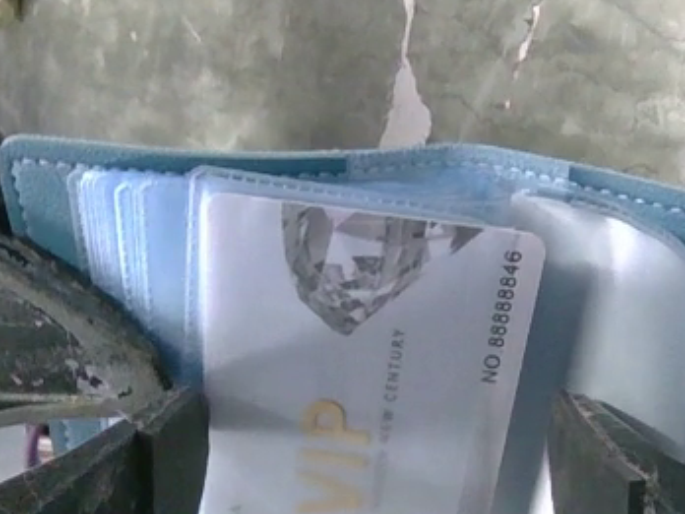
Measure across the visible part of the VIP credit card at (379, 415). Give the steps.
True span ≈ 5.1 cm
Edges: (208, 395), (505, 431)
Apparent span = sqrt((505 - 208)^2 + (431 - 395)^2) = 299 px
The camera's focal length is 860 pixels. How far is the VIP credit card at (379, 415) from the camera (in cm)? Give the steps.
Depth = focal length * true span / apparent span = 860 * 5.1 / 299 = 14.7 cm
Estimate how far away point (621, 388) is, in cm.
13.4
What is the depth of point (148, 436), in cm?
11.8
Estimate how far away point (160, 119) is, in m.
0.295
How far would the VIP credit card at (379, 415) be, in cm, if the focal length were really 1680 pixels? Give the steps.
Depth = focal length * true span / apparent span = 1680 * 5.1 / 299 = 28.7 cm
